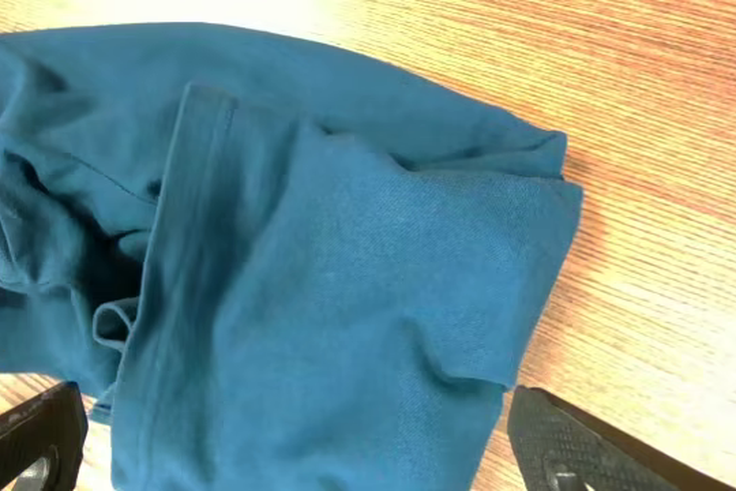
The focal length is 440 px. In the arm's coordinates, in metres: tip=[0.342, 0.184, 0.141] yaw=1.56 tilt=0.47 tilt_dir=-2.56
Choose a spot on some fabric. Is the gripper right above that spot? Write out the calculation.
Fabric: pixel (236, 231)
Where the gripper would land: (375, 309)
Gap right in the picture ≈ -0.067 m
Gap up in the picture ≈ 0.035 m
Picture right, in the arm's axes = (cos(yaw), sin(yaw)) = (cos(1.56), sin(1.56)) = (0.011, 1.000)
Picture up, in the arm's axes = (-sin(yaw), cos(yaw)) = (-1.000, 0.011)
Move = gap right × picture right + gap up × picture up = -0.067 × (0.011, 1.000) + 0.035 × (-1.000, 0.011) = (-0.036, -0.067) m
Goal = tip + move = (0.342, 0.184) + (-0.036, -0.067) = (0.306, 0.117) m
Length of the move = √((-0.036)² + (-0.067)²) = 0.076 m
Lined up (within 0.02 m)? 0.076 ≥ 0.02, so no
